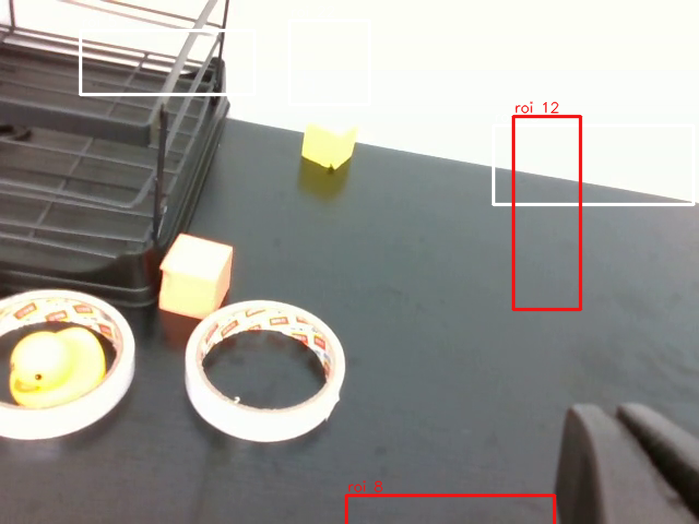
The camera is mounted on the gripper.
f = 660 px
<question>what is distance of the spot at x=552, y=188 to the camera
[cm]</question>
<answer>64.3</answer>
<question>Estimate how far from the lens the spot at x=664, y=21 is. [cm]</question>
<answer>59.4</answer>
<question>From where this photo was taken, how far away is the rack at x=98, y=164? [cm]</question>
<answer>51.4</answer>
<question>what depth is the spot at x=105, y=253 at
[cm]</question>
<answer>40.8</answer>
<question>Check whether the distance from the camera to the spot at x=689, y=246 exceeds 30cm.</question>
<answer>yes</answer>
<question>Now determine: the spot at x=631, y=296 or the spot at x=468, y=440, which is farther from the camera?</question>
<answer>spot at x=631, y=296</answer>
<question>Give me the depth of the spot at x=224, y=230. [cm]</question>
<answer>50.2</answer>
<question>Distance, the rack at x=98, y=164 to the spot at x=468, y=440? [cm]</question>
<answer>34.2</answer>
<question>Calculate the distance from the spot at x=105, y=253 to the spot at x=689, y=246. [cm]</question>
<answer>50.7</answer>
